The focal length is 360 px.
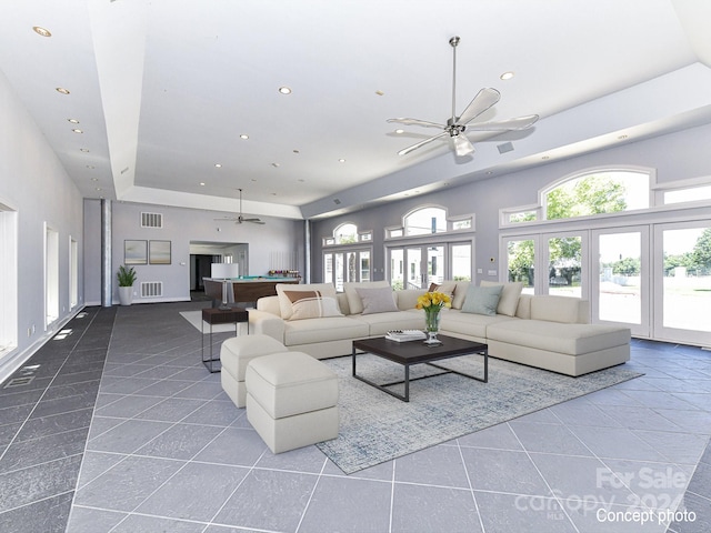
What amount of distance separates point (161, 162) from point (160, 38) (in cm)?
511

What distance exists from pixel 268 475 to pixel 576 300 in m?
4.24

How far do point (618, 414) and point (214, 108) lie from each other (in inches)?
238

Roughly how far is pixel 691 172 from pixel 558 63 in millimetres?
2782

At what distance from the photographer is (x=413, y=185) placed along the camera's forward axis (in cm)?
872

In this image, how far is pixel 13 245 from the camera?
4.21 metres

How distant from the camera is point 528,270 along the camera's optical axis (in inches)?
291

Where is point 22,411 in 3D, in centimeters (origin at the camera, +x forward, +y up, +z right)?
(291, -117, -267)

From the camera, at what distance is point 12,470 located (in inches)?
82.0

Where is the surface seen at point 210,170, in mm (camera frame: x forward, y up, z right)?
(8914, 2363, -3565)

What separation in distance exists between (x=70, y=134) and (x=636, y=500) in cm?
736

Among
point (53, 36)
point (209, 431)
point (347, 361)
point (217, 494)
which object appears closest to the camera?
point (217, 494)

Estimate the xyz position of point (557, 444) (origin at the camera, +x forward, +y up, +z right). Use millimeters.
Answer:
(2391, -1176, 1330)

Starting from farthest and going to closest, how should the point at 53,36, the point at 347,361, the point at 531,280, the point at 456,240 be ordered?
the point at 456,240 > the point at 531,280 > the point at 347,361 > the point at 53,36

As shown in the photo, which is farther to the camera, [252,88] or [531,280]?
[531,280]

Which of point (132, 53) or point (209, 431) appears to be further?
point (132, 53)

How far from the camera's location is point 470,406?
302 cm

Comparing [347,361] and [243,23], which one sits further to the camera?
[347,361]

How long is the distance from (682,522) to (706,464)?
0.74m

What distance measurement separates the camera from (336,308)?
5.12 metres

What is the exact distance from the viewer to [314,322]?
4.65 m

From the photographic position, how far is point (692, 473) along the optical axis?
207cm

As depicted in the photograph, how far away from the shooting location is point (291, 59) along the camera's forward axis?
4.12 m
